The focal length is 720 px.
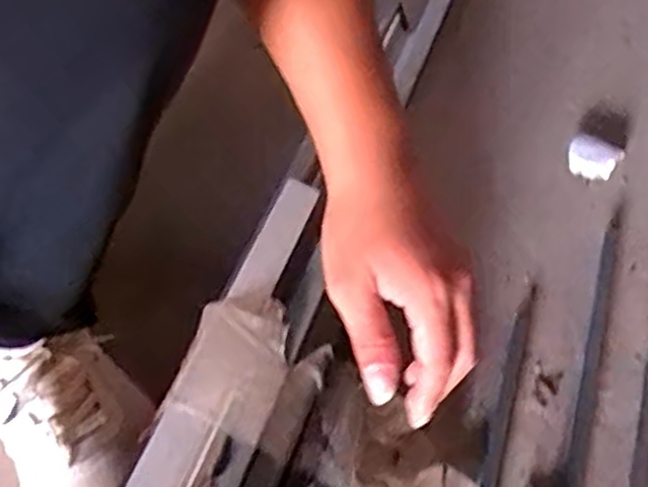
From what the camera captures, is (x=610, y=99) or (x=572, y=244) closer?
(x=572, y=244)

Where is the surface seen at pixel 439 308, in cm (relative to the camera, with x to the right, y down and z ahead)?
(6.4, 3.6, 40.0)

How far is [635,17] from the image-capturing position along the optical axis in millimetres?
885

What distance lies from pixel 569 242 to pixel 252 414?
0.385m

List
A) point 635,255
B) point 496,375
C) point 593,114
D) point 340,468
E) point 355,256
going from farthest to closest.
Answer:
point 593,114 → point 635,255 → point 496,375 → point 340,468 → point 355,256

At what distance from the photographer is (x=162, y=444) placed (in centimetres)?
41.9

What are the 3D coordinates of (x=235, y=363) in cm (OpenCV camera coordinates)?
(-5.4, 7.3, 44.6)

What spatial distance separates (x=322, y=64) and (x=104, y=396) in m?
0.284

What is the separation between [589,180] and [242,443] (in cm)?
47.1

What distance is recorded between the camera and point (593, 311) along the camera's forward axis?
0.634 m

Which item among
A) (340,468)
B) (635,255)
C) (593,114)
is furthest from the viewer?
(593,114)

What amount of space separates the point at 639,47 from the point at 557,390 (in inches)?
19.13

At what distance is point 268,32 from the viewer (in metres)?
0.433

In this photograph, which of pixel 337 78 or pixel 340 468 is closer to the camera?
pixel 337 78

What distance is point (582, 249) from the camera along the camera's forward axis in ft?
2.208

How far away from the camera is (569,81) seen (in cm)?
83.3

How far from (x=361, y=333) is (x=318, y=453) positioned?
9.7 cm

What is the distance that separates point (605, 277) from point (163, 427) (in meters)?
0.427

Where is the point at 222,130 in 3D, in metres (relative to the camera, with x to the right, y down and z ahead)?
(-0.105, -0.118, 0.755)

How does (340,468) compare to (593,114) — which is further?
(593,114)

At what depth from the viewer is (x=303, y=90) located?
42.7 cm

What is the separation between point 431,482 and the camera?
52.2 centimetres

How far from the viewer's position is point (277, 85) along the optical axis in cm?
72.0
